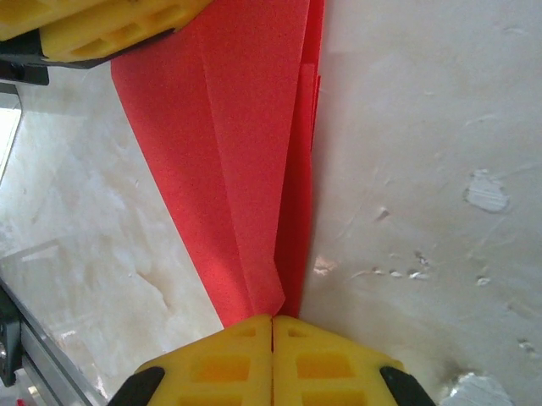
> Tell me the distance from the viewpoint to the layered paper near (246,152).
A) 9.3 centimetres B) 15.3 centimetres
A) 9.3 centimetres
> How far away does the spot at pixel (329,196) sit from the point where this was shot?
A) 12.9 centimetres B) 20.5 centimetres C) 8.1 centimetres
C) 8.1 centimetres
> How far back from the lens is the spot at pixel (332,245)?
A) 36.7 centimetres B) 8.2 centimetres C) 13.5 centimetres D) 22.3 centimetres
B) 8.2 centimetres
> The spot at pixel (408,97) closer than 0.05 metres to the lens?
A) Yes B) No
B) No
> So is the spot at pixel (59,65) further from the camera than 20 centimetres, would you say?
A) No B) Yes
A) No
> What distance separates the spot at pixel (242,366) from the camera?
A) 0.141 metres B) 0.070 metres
B) 0.070 metres
